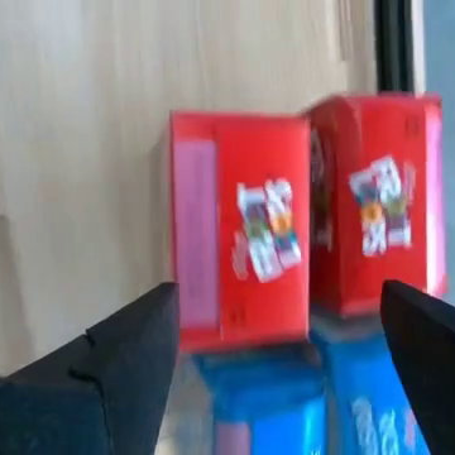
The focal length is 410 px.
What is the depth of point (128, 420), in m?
0.070
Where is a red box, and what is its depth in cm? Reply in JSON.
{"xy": [376, 166], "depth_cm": 13.2}
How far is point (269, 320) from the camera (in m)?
0.129
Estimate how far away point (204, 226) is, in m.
0.121
